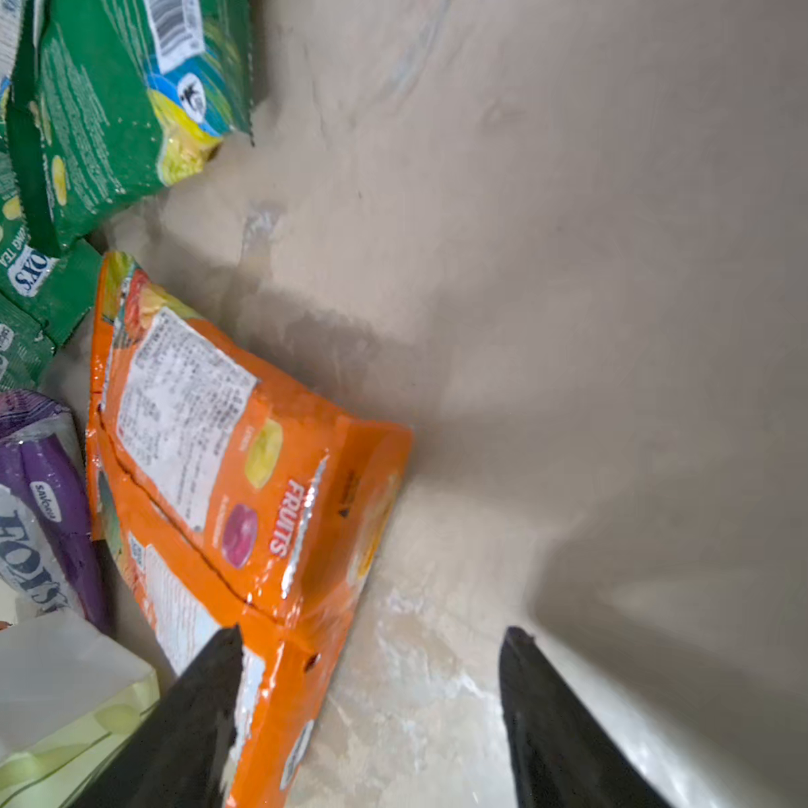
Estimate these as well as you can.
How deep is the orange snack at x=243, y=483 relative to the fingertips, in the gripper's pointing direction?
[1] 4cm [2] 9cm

[1] 4cm

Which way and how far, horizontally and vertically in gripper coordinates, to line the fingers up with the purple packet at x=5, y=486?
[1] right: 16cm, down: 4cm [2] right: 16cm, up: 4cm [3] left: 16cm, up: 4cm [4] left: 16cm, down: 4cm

[4] left: 16cm, down: 4cm

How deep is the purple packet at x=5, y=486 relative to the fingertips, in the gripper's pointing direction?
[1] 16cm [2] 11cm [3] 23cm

[2] 11cm

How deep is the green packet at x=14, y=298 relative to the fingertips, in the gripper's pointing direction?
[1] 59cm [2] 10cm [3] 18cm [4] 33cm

[3] 18cm

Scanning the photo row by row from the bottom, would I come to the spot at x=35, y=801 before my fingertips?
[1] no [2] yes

[2] yes

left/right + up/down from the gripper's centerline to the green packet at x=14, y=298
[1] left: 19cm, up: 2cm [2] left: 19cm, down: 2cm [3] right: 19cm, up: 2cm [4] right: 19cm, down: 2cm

[1] left: 19cm, up: 2cm

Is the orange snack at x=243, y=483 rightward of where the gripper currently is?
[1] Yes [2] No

[2] No

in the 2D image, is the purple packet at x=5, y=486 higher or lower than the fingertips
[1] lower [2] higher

[2] higher

